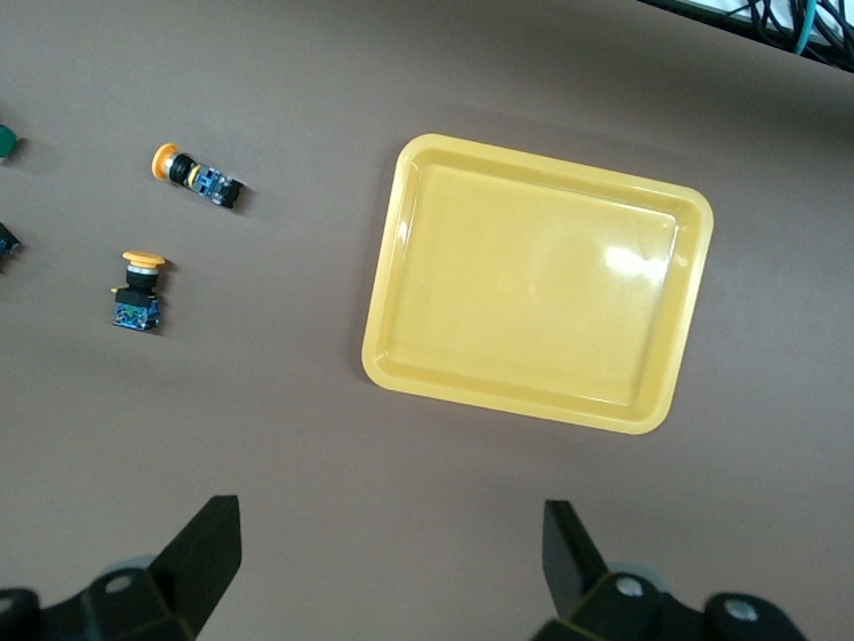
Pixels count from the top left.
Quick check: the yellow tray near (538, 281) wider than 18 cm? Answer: yes
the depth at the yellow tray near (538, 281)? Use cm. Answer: 55.8 cm
